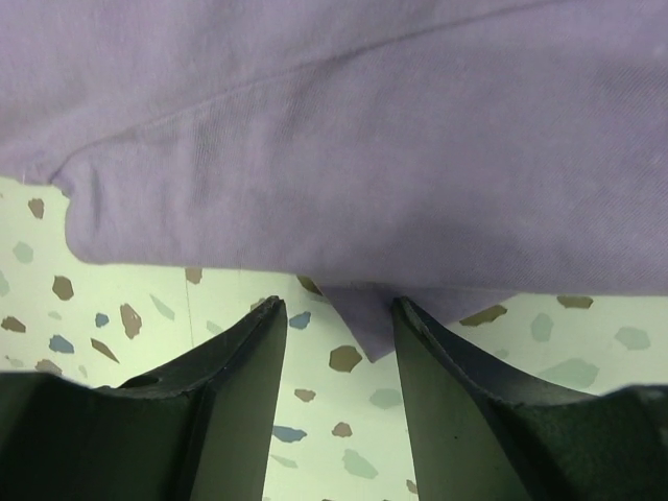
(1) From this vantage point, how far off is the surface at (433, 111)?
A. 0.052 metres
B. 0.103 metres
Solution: B. 0.103 metres
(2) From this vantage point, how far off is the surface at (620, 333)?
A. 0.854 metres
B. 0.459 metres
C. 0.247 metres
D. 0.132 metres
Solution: D. 0.132 metres
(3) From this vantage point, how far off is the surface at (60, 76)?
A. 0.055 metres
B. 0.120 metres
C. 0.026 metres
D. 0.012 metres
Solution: B. 0.120 metres
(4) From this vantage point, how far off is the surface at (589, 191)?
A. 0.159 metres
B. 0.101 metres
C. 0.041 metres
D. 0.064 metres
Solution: B. 0.101 metres
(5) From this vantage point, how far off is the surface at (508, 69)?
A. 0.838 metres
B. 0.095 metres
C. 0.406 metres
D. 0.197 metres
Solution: B. 0.095 metres
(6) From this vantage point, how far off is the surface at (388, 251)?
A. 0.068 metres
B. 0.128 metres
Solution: B. 0.128 metres
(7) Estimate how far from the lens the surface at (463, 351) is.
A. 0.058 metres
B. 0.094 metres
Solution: B. 0.094 metres
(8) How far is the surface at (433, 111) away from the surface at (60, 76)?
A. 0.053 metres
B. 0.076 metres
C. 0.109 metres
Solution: C. 0.109 metres
